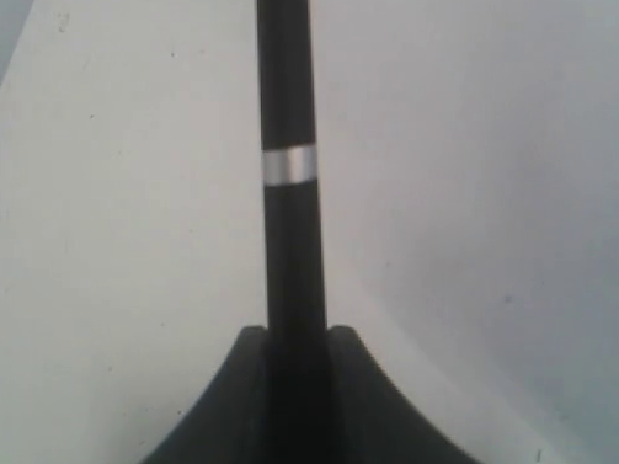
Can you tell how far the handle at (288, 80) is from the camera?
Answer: Roughly 10.3 cm.
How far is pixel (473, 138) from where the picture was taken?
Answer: Roughly 13.7 cm.
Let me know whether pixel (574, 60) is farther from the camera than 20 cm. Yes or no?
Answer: No.
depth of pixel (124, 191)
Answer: Roughly 22.6 cm.
